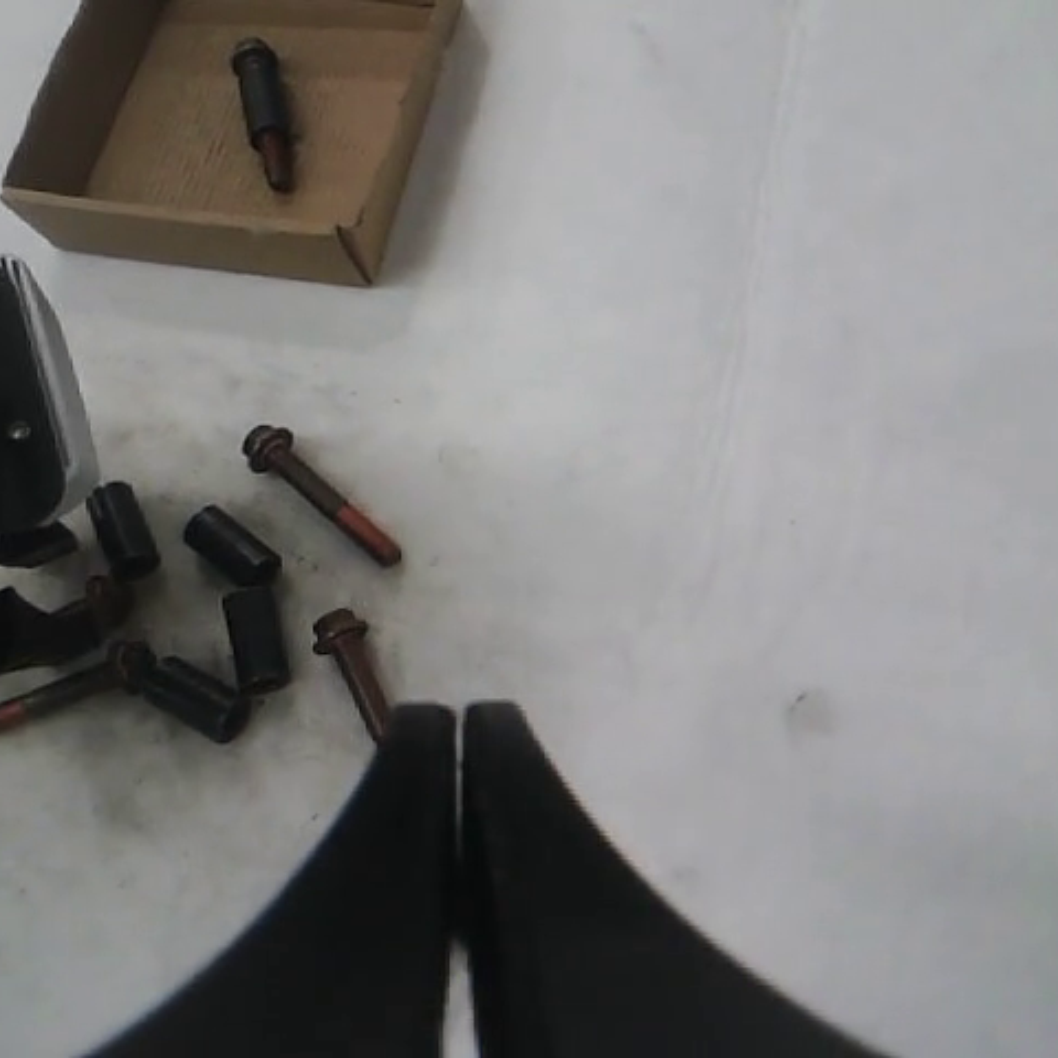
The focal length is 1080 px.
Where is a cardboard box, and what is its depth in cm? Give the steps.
Pixel: (181, 239)
Edges: (37, 99), (417, 145)
Apparent size = sqrt((417 - 37)^2 + (145 - 99)^2) = 383 px
Real size ≈ 16.5 cm
Distance = focal length * real size / apparent size = 1080 * 16.5 / 383 = 46.5 cm
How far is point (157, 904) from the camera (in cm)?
36.1
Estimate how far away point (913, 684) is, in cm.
33.6
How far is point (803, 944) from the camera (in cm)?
31.6
